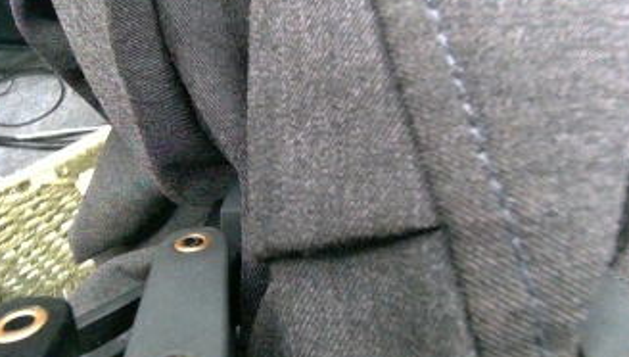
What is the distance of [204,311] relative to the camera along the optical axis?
6.9 cm

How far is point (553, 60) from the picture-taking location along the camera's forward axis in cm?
5.3

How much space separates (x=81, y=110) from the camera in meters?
1.345

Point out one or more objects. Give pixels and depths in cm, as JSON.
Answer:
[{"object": "cloth", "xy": [394, 133], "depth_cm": 5.8}]

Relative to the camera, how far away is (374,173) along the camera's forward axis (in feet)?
0.194

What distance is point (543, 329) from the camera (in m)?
0.054

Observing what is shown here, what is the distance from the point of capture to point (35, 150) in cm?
125.7

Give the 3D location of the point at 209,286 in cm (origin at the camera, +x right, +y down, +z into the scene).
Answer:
(-1.9, 1.9, 7.4)

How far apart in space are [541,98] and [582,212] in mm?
16

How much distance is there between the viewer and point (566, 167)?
53 millimetres

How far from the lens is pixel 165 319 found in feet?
0.219

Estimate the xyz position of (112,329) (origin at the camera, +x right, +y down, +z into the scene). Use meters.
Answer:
(-0.038, 0.028, 0.079)

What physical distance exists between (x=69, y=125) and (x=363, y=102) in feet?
4.856

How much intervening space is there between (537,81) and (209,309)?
0.060 m
